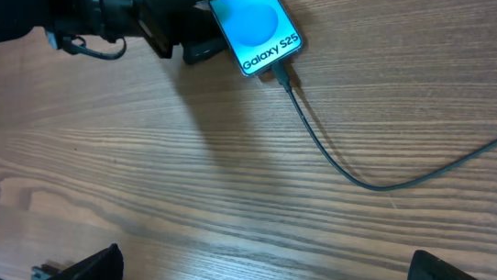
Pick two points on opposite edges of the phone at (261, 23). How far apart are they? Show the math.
Physical span ≈ 6.7 cm
Endpoints: (227, 40), (285, 12)
Span in pixels = √((285 − 227)² + (40 − 12)²) = 64 px
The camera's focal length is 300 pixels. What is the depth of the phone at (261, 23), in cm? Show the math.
Distance from the camera = focal length × physical span / span in pixels = 300 × 6.7 / 64 = 31.4 cm
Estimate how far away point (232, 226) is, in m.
0.33
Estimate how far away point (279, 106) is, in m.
0.32
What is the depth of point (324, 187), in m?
0.29
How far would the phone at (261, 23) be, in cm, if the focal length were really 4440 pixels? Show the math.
Distance from the camera = focal length × physical span / span in pixels = 4440 × 6.7 / 64 = 464.8 cm
